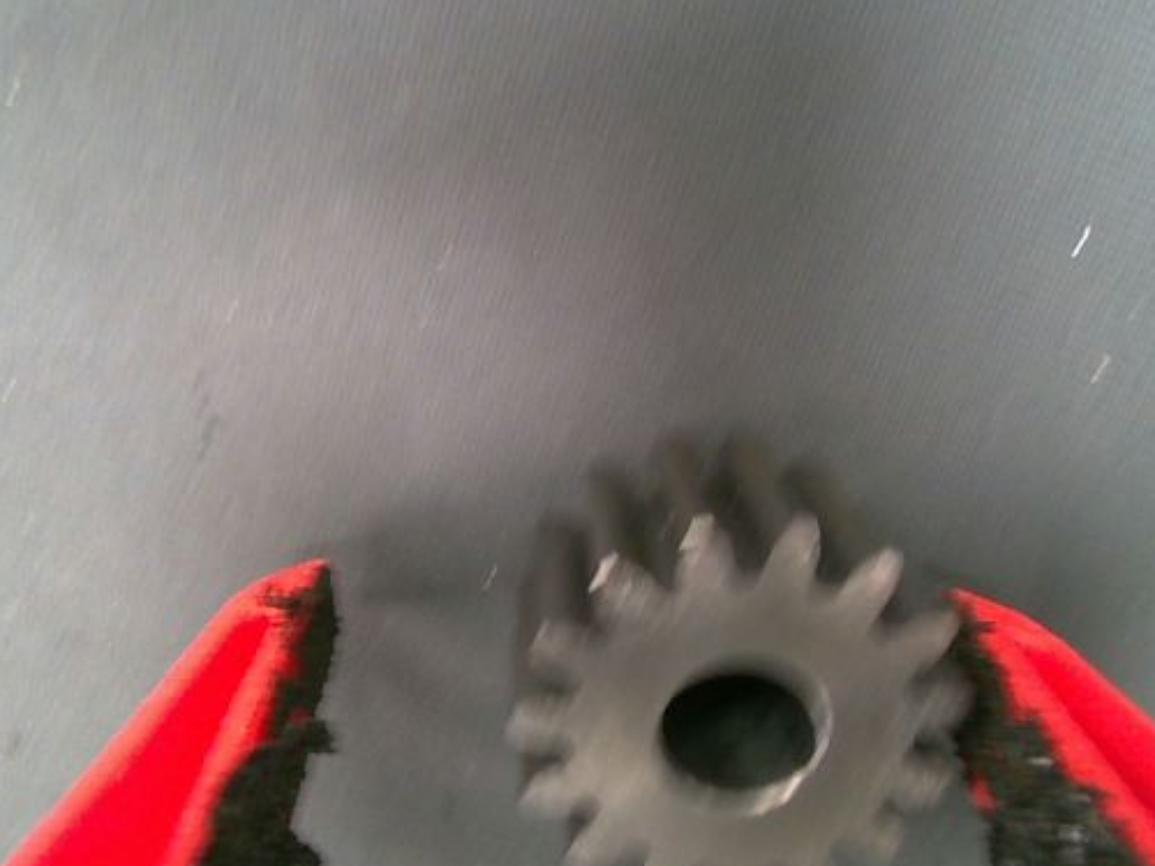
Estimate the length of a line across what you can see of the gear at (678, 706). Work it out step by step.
True size ≈ 3.9 cm
Edges: (526, 685), (926, 741)
Size in the image = √((926 − 526)² + (741 − 685)²) = 404 px
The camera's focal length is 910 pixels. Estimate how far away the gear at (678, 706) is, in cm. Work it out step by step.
Depth = focal length × true size ÷ size in the image = 910 × 3.9 ÷ 404 = 8.8 cm
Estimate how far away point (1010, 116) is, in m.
0.094
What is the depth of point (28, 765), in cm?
11.4
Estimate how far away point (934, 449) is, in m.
0.103
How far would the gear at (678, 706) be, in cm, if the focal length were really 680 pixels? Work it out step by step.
Depth = focal length × true size ÷ size in the image = 680 × 3.9 ÷ 404 = 6.6 cm
